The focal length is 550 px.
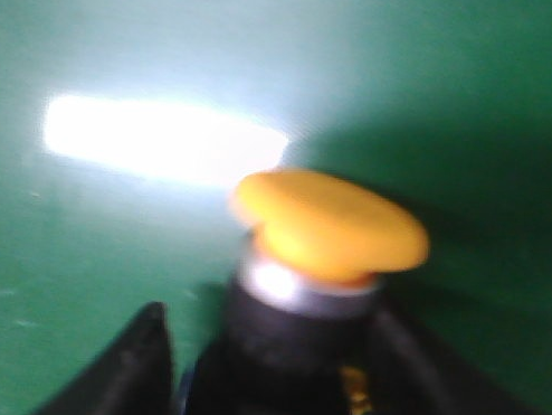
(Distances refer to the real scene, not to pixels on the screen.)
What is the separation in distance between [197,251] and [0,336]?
62 mm

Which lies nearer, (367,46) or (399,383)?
(399,383)

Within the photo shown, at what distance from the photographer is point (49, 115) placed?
0.146 m

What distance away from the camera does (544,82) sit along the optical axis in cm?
12.7

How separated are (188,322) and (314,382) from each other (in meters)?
0.053

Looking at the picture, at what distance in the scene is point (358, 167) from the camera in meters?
0.135

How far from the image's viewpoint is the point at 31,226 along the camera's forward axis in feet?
0.492

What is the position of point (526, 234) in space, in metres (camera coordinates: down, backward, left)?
(0.006, -0.131, -0.058)

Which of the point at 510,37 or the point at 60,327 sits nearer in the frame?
the point at 510,37

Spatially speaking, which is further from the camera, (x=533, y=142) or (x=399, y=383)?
(x=533, y=142)

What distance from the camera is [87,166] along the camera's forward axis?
0.477ft

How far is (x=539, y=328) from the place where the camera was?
13.3cm

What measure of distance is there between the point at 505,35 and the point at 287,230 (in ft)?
0.238

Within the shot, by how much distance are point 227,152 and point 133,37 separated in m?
0.039

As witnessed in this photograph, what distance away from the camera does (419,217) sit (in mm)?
134

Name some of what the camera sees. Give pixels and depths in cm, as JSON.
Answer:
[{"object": "button", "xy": [332, 230], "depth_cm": 9.9}, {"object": "green conveyor belt", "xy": [76, 47], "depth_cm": 14.3}]

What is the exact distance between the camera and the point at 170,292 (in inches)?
5.74

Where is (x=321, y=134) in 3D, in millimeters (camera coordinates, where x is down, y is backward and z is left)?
(-18, -136, -11)
